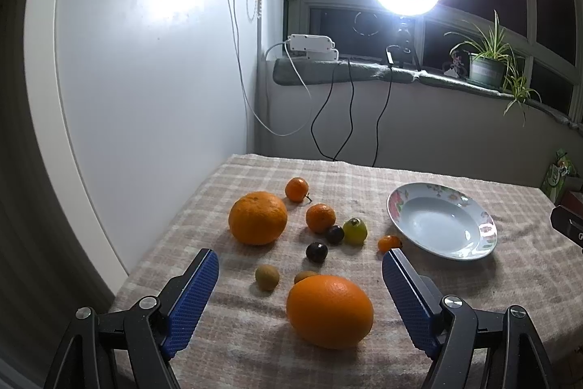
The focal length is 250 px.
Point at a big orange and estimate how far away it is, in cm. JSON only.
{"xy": [329, 311], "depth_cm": 17.2}
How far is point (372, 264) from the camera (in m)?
0.277
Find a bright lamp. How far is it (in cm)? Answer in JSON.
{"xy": [396, 3], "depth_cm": 61.9}
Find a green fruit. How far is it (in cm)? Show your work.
Pixel: (356, 232)
Opposite edges: (355, 217), (355, 244)
Span in the image = 244 - 217 = 27 px
True span: about 3.5 cm
Depth = focal length * true span / span in the image = 250 * 3.5 / 27 = 32.4 cm
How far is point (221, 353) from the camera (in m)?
0.179
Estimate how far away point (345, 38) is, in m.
1.288
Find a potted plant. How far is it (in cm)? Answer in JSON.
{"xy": [491, 59], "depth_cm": 57.5}
